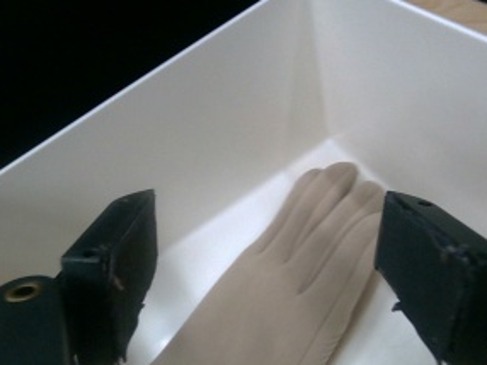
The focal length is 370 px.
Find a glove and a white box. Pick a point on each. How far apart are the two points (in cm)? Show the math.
Glove: pixel (247, 352), depth ≈ 23.0 cm
White box: pixel (331, 79), depth ≈ 25.0 cm
Offset in the image plane ≈ 18.5 cm
Depth offset = 25.0 − 23.0 = 2.0 cm
Total distance = √(offset in the image plane² + depth offset²) = √(18.5² + 2.0²) = 18.6 cm
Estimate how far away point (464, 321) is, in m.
0.07
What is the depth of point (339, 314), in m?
0.23
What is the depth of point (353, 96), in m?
0.24
